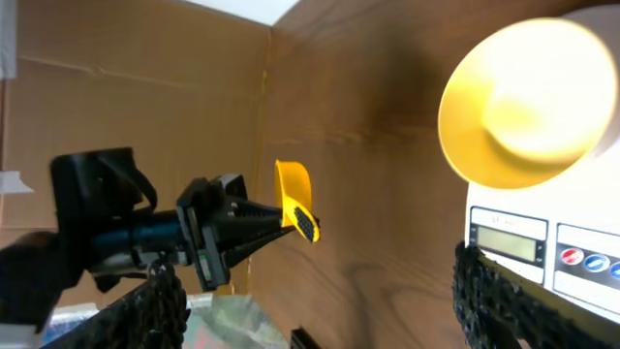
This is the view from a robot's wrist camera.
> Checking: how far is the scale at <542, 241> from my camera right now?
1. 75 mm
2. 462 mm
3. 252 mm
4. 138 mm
3
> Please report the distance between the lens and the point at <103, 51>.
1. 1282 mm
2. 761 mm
2
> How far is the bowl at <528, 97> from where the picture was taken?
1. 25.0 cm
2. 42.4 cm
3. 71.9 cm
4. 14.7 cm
1
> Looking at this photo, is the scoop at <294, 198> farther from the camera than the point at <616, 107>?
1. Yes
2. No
1
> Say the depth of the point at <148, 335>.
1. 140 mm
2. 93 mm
2
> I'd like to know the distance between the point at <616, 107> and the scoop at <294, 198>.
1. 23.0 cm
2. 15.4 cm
1
